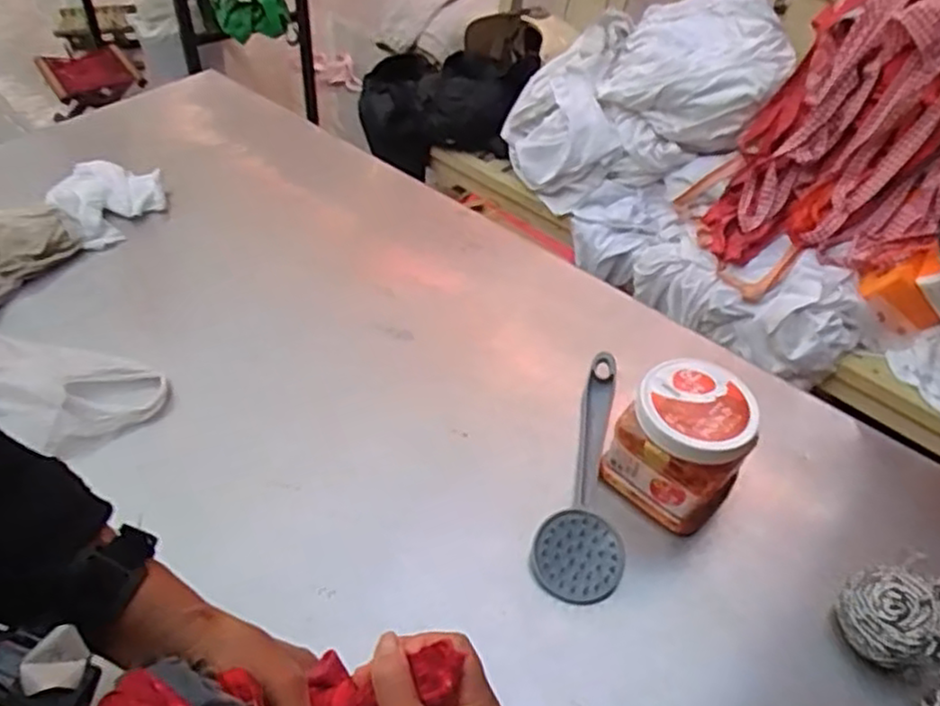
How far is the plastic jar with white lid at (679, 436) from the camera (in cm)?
57.1
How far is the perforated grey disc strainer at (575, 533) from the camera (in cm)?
59.8
